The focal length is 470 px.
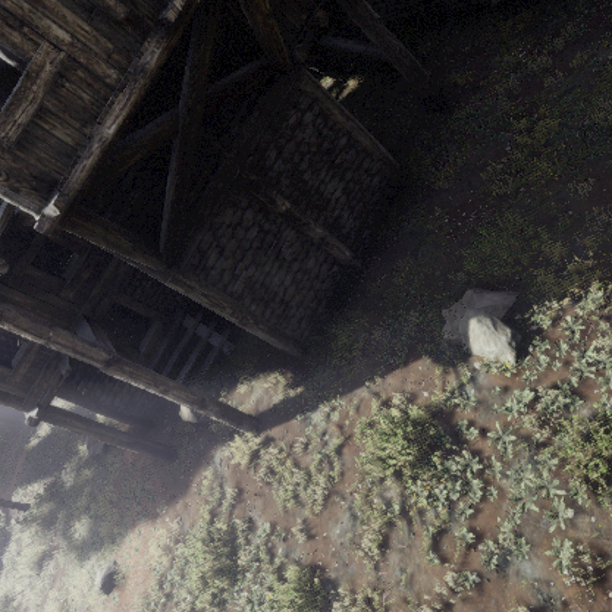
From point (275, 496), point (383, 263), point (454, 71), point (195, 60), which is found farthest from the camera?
point (454, 71)

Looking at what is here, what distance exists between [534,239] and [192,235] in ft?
21.4

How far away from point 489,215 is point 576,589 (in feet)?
21.3

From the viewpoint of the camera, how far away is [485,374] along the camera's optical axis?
836 centimetres

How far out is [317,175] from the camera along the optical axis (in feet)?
34.8

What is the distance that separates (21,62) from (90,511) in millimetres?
13836

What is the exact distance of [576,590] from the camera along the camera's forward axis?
6327 millimetres

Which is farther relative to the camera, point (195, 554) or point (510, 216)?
point (195, 554)

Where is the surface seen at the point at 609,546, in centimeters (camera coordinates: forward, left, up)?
(626, -375, -298)

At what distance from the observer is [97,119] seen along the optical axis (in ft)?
19.6

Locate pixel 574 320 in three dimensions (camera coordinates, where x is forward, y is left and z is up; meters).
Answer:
(7.77, -4.21, -0.21)

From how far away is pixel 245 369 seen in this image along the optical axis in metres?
13.1

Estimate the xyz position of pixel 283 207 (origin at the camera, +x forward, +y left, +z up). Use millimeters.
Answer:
(10250, 520, 2182)

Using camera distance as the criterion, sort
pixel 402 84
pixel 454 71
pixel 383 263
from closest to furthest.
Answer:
pixel 383 263, pixel 454 71, pixel 402 84

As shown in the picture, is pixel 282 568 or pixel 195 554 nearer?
pixel 282 568

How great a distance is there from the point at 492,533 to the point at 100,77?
8.43 metres

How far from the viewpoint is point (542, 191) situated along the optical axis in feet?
30.6

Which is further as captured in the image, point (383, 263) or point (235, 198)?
point (383, 263)

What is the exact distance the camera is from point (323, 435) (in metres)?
10.5

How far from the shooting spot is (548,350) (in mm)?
7864

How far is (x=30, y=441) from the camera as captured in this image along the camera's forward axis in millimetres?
22702

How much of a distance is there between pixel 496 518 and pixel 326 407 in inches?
170

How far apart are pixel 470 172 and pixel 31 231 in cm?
993
